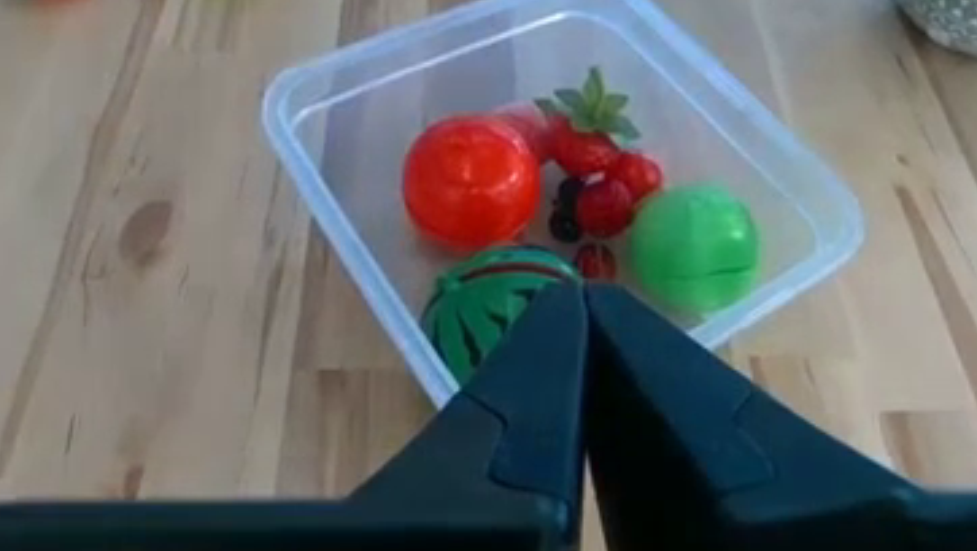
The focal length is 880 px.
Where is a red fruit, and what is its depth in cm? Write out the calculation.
Pixel: (468, 185)
Edge pixels: (402, 198), (539, 164)
Span in pixels = √((539 - 402)² + (198 - 164)²) = 141 px
Actual span ≈ 5.7 cm
Distance = focal length · actual span / span in pixels = 880 · 5.7 / 141 = 35.6 cm
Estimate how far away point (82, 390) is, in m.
0.32
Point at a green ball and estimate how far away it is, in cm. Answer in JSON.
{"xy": [700, 244], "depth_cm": 33.9}
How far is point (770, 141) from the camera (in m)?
0.35
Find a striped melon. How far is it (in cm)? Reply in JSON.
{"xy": [487, 301], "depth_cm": 29.3}
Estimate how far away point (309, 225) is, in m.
0.38
